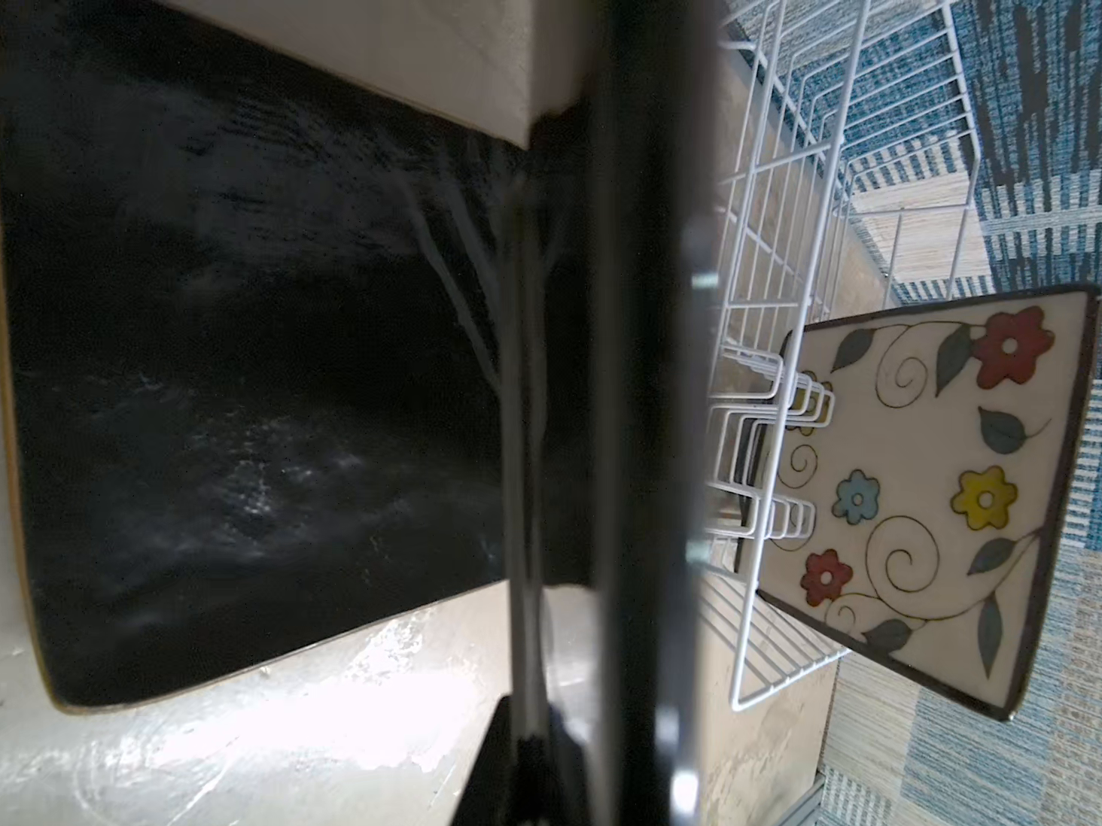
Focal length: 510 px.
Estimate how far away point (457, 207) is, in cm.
22.1
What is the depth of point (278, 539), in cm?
18.5
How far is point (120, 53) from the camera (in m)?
0.142
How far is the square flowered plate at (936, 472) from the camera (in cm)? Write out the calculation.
True size ≈ 21.5 cm
Edge pixels: (884, 664), (957, 302)
Apparent size = √((957 − 884)² + (664 − 302)²) = 369 px
Depth = focal length × true size ÷ apparent size = 510 × 21.5 ÷ 369 = 29.7 cm
